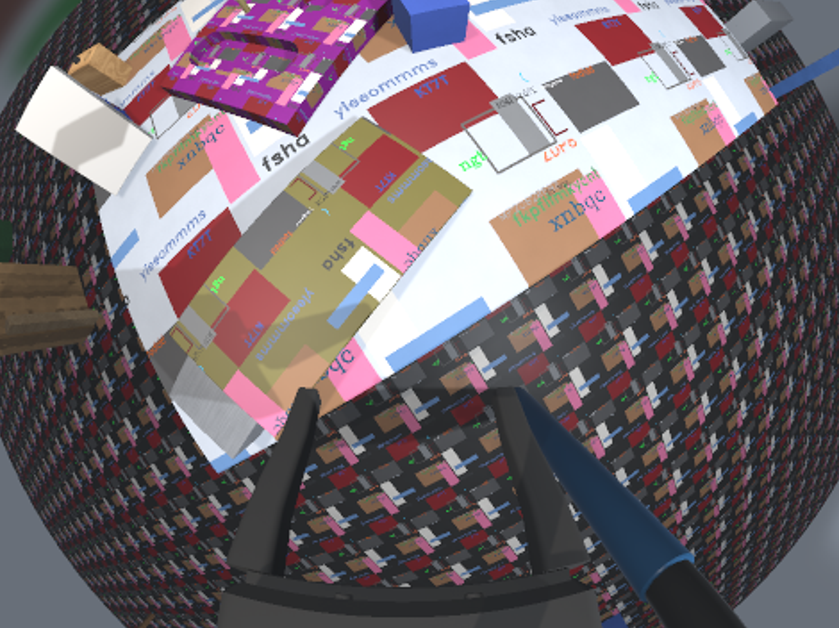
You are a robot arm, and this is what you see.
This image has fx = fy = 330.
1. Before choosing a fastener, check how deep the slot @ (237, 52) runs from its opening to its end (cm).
1.8
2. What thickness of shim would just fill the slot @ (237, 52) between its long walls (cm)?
4.8
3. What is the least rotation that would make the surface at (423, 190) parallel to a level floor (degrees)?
13
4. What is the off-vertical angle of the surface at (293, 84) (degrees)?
90
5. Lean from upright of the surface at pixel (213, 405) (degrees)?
90
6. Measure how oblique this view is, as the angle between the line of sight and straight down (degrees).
3
